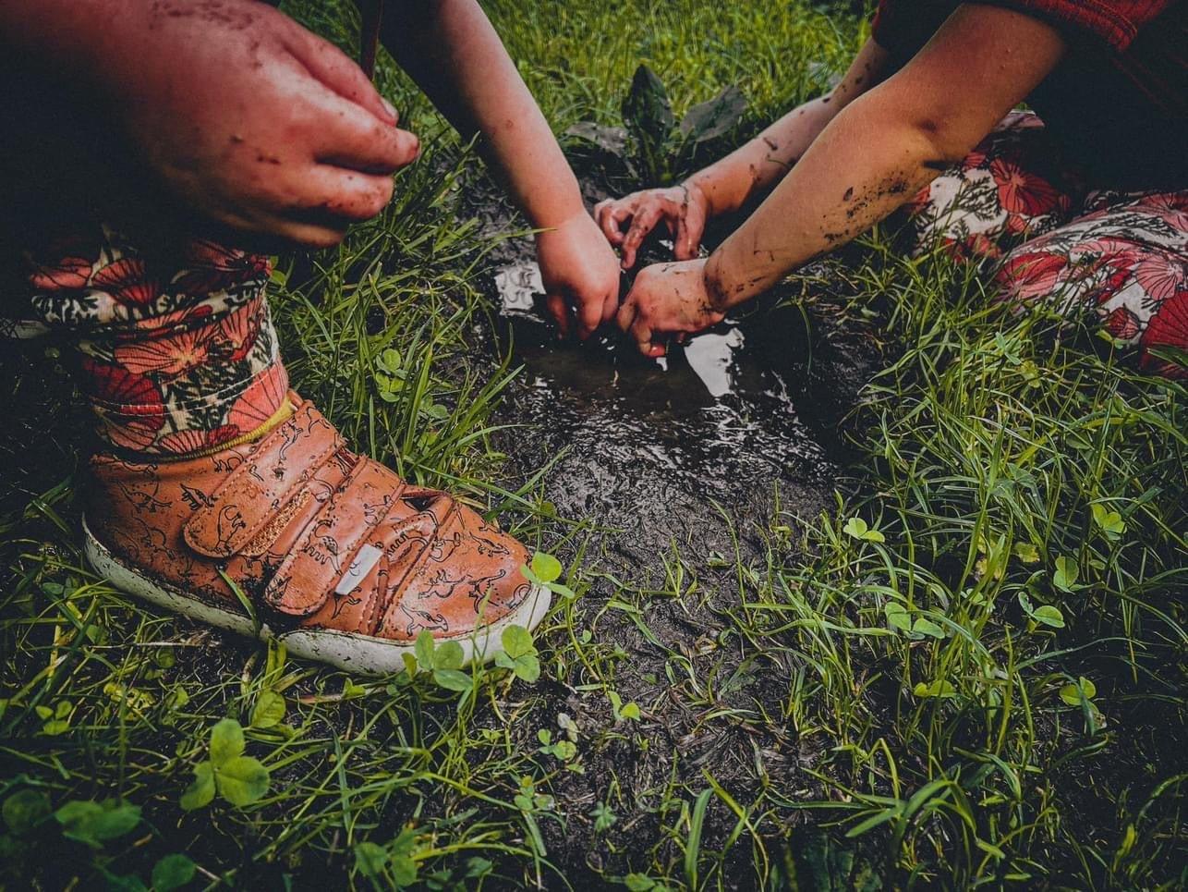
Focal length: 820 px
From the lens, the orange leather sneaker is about 29.8 centimeters away.
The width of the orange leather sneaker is 8.4 centimeters.
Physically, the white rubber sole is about 17.0 centimeters in length.
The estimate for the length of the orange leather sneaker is 17.5 centimeters.
